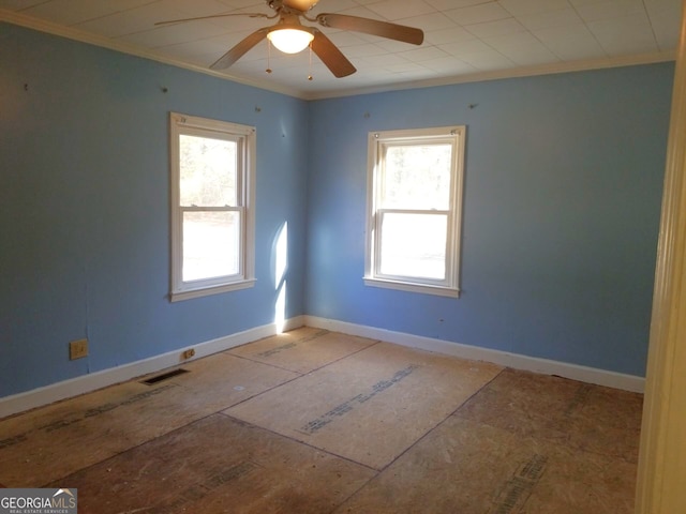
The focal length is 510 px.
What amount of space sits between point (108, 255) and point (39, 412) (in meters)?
1.14

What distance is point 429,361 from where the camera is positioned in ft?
14.9

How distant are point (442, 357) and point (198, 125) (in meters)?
2.97

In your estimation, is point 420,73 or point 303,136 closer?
point 420,73

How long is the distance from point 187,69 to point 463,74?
2318 millimetres

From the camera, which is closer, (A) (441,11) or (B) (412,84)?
(A) (441,11)

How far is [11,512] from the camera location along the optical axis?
2309mm

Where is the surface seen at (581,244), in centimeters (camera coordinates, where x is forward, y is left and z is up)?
(403, -190, 10)

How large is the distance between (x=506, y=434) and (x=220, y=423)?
1817mm

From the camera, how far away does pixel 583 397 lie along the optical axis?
3.78 metres

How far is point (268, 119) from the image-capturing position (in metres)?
4.92

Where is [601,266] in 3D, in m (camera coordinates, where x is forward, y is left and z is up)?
(3.96, -2.02, -0.07)

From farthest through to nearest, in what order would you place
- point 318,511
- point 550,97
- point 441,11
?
point 550,97
point 441,11
point 318,511

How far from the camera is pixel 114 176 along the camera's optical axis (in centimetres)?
371

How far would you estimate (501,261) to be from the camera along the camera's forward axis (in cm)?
441

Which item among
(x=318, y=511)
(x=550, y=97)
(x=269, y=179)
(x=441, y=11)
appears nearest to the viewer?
(x=318, y=511)

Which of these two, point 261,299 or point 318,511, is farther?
point 261,299

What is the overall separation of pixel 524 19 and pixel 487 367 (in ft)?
9.08

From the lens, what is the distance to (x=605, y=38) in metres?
3.29

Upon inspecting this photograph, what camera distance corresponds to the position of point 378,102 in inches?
195

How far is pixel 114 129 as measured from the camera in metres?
3.68

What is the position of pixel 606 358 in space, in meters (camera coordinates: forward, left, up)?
(4.00, -2.08, -0.80)

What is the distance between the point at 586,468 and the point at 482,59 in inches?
114
